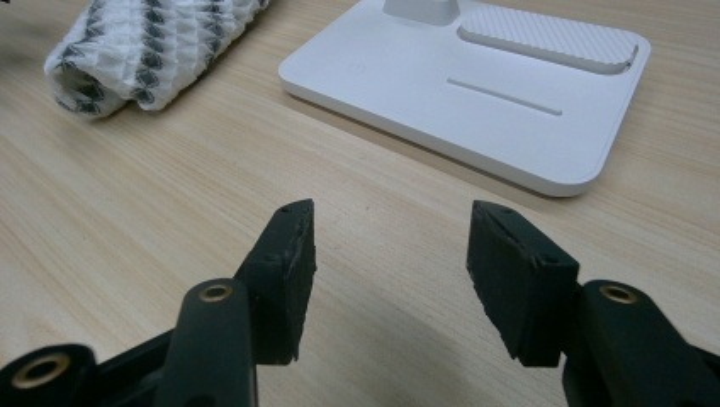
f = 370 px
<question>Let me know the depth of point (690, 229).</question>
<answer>~14.0 cm</answer>
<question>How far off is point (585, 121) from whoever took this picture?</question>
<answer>~16.1 cm</answer>
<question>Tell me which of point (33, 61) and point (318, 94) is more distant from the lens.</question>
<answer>point (33, 61)</answer>
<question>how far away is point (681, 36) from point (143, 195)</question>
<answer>~31.7 cm</answer>
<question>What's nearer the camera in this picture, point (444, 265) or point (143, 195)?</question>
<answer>point (444, 265)</answer>
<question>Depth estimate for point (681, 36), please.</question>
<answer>~22.4 cm</answer>
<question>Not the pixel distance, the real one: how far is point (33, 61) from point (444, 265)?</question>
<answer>~31.0 cm</answer>
